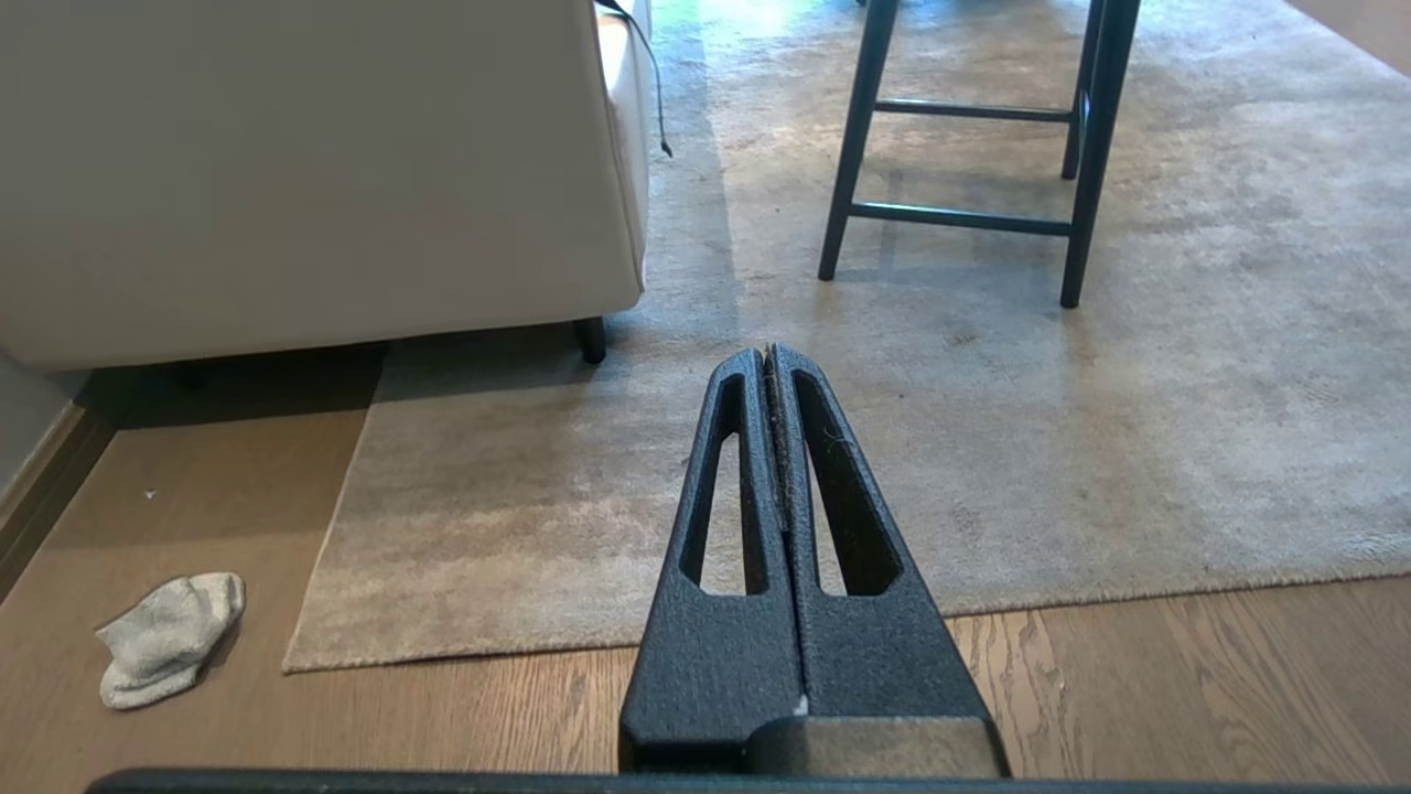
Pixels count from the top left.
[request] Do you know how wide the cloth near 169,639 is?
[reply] 11.0 centimeters
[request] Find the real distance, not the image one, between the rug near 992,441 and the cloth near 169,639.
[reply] 100.2 centimeters
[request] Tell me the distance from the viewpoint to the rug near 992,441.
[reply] 92.2 centimeters
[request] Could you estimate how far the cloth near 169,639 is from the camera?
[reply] 78.5 centimeters
